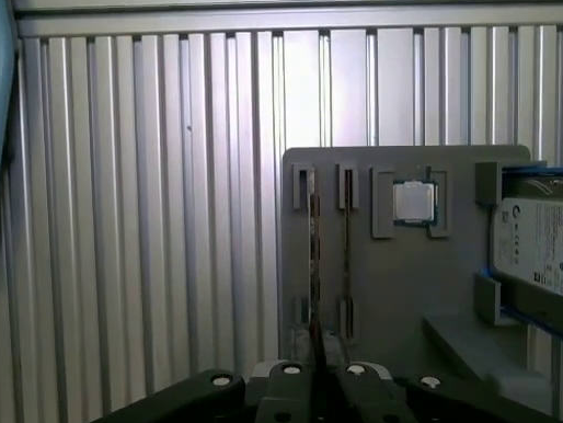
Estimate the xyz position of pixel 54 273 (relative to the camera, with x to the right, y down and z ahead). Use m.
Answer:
(-0.199, 0.054, 0.379)

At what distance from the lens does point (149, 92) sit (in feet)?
1.19

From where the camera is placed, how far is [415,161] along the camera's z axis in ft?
1.17

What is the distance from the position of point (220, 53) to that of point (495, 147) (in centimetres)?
24.1

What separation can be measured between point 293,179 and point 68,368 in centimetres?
25.9

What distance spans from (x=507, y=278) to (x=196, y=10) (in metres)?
0.33

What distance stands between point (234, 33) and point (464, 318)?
12.14 inches

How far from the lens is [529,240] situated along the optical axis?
298 mm

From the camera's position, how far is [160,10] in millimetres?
360

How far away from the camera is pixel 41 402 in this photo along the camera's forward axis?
388mm

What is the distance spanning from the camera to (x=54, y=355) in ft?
1.25

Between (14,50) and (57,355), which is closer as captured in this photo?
(14,50)

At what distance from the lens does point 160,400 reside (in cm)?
9.8

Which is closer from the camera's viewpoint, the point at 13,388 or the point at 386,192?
the point at 386,192

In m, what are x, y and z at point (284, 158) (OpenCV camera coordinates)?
(0.002, -0.044, 0.358)

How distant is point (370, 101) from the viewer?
360mm

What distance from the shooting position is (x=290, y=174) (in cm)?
35.6

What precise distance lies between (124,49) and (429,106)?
26.1 centimetres

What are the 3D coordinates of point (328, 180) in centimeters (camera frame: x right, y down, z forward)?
(3.8, -2.6, 35.6)

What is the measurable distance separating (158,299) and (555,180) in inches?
12.40

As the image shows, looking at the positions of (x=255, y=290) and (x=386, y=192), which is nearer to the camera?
(x=386, y=192)
